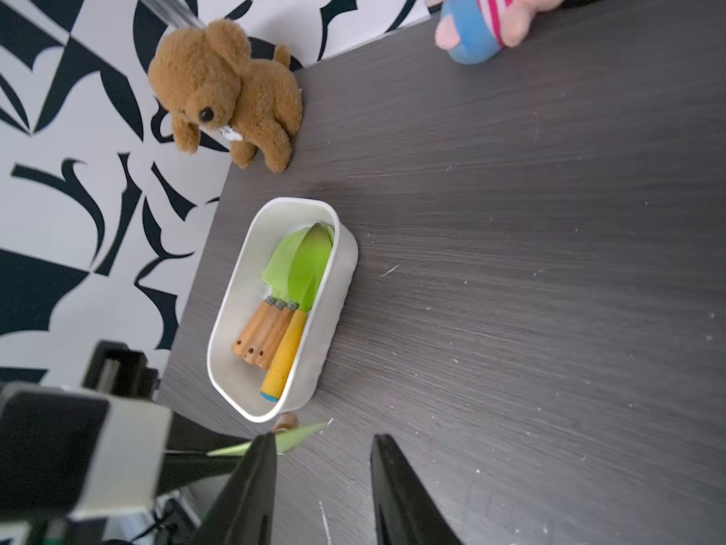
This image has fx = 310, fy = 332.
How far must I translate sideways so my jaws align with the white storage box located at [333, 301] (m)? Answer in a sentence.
I'd say 0.002 m to the right.
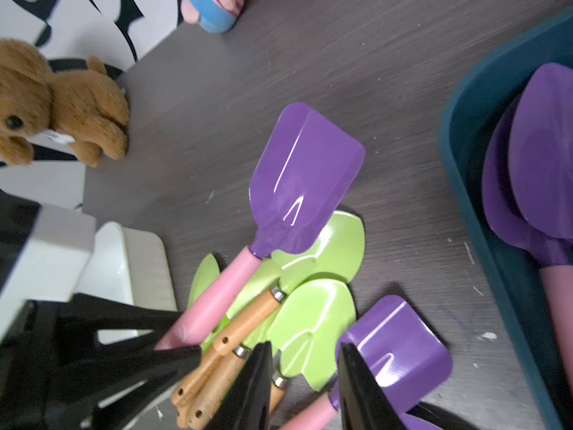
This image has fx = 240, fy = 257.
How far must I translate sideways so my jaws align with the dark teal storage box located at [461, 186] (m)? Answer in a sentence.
I'd say 0.086 m to the right.
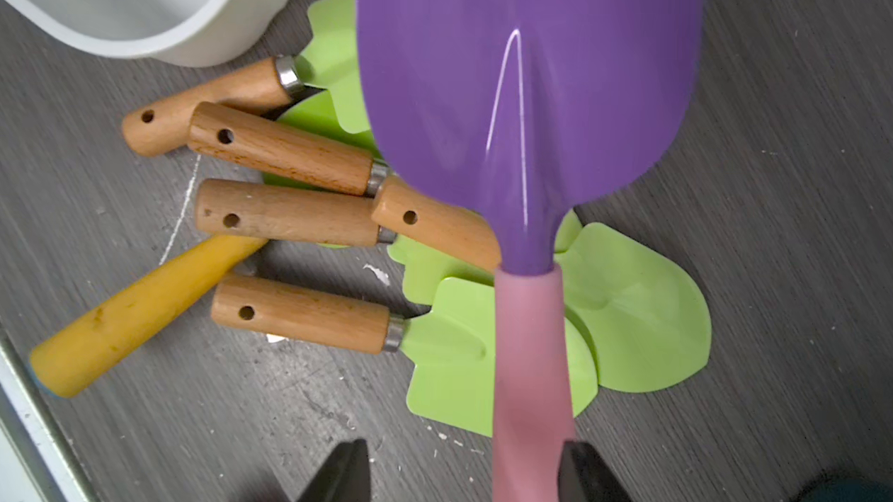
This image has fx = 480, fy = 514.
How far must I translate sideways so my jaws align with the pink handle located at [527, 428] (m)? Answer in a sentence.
I'd say 0.012 m to the right.
